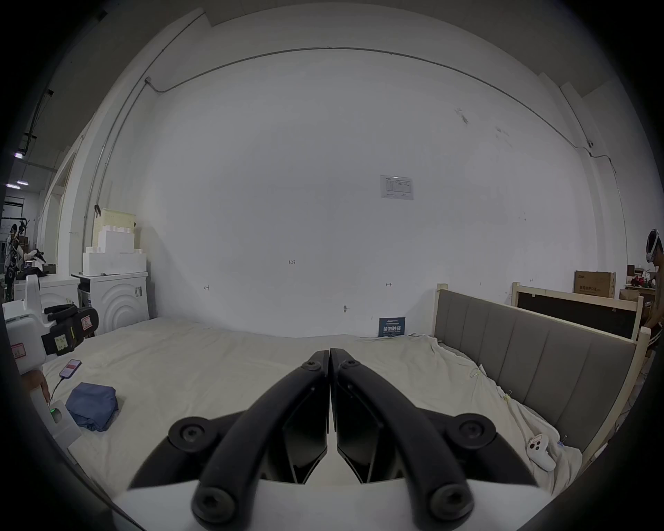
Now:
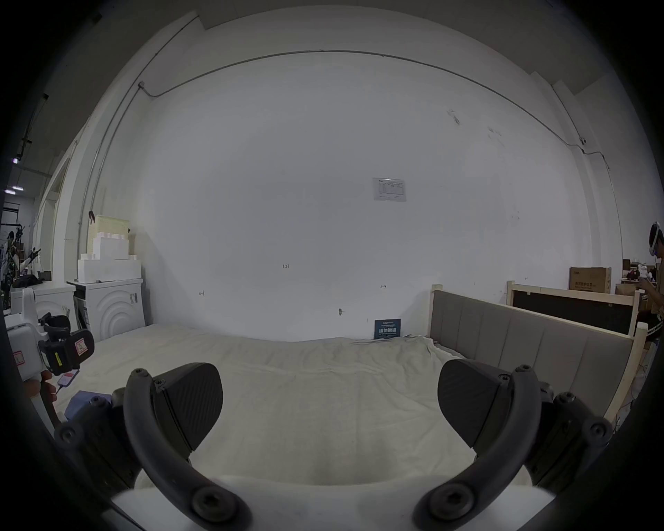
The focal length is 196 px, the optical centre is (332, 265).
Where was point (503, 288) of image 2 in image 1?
[508, 289]
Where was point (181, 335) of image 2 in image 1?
[185, 329]
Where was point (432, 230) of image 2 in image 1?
[439, 229]
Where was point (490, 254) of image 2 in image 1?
[496, 254]
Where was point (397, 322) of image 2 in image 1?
[402, 320]
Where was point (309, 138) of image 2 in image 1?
[316, 135]
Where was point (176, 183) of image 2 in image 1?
[182, 177]
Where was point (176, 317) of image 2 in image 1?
[180, 311]
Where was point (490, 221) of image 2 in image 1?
[497, 222]
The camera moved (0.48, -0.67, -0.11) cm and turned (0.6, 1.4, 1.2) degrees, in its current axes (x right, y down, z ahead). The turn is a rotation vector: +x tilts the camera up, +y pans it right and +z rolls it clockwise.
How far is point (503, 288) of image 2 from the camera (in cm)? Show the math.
Match in image 1: (508, 289)
Lens distortion: too large to triangulate
Depth ≈ 121.0 cm
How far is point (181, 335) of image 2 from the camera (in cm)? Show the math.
Match in image 1: (185, 329)
Lens distortion: too large to triangulate
Depth ≈ 97.1 cm
